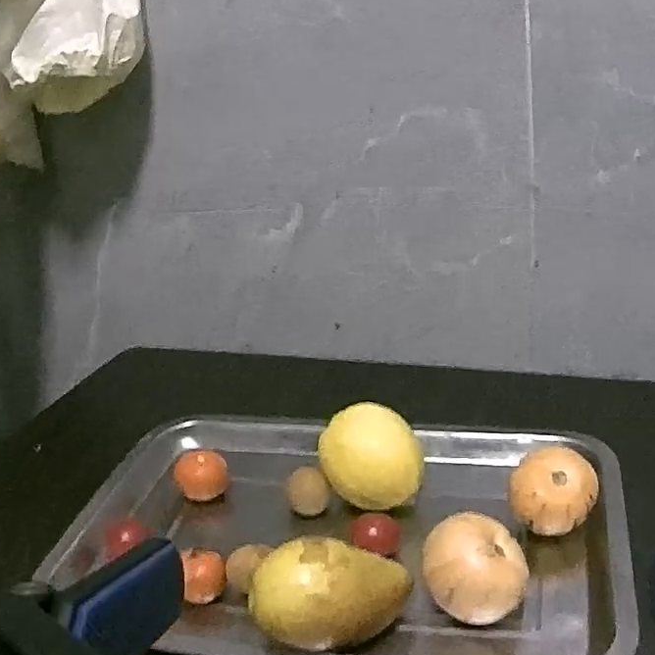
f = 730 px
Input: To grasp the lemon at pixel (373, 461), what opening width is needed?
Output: approximately 0.050 m
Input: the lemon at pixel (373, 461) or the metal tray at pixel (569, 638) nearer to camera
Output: the metal tray
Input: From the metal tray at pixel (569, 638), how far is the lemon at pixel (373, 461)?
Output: approximately 0.134 m
